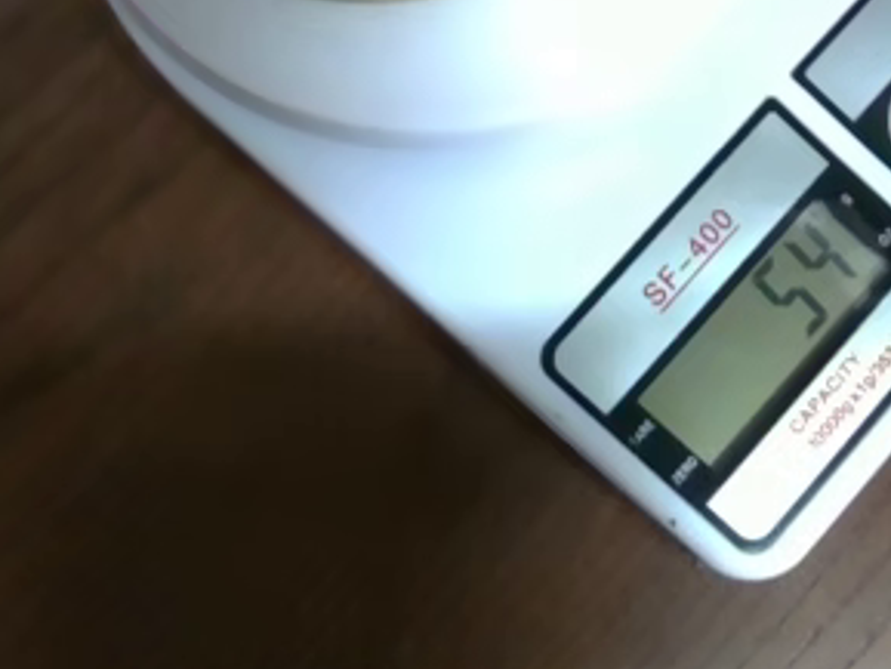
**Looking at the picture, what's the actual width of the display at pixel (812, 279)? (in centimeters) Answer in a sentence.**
Measured across, the display at pixel (812, 279) comes to 1.9 cm.

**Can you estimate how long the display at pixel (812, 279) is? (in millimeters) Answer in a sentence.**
The maximum extent of the display at pixel (812, 279) is roughly 52 mm.

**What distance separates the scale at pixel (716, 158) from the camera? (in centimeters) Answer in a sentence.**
The z-distance from the camera to the scale at pixel (716, 158) is 18.7 cm.

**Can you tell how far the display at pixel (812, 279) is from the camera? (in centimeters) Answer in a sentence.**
The distance from the camera to the display at pixel (812, 279) is 18.7 cm.

